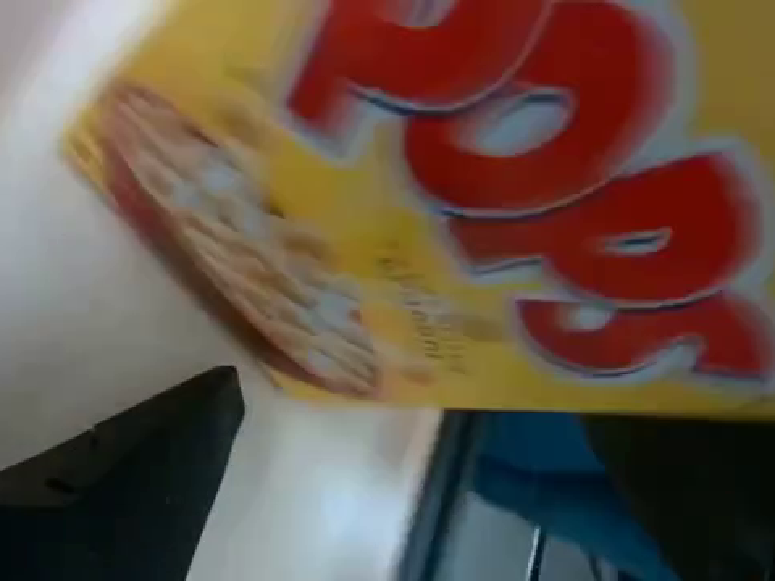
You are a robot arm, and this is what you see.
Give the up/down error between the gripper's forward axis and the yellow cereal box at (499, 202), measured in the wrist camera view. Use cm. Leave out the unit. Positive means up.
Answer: 4.4
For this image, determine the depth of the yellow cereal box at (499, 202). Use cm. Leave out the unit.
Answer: 6.2
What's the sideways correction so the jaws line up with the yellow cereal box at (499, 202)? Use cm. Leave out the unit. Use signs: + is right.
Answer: 0.8
